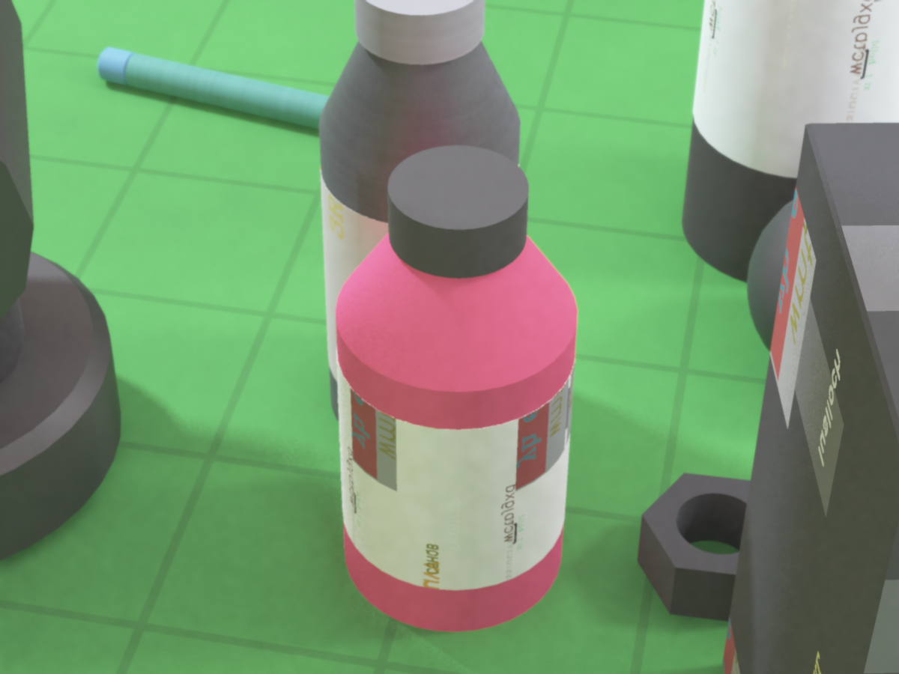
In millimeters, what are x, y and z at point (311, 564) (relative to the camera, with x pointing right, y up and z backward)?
(-34, -56, -485)

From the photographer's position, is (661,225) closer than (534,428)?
No

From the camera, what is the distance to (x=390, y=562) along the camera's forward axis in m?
0.46

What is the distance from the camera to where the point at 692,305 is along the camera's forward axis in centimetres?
56.2

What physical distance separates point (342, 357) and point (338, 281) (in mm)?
57

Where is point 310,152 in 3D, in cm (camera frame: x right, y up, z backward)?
(-4.4, 5.8, -61.7)

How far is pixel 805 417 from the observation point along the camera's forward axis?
364mm

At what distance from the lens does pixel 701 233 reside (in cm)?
57.3

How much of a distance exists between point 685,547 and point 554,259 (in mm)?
135

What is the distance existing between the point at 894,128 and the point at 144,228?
0.29m

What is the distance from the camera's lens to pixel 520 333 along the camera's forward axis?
1.378ft

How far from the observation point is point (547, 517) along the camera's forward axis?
0.46 meters

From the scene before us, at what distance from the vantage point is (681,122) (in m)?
0.63

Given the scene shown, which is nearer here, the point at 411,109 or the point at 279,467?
the point at 411,109

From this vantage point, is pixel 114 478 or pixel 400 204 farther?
pixel 114 478

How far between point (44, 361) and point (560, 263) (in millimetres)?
162

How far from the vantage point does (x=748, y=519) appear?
0.42 m
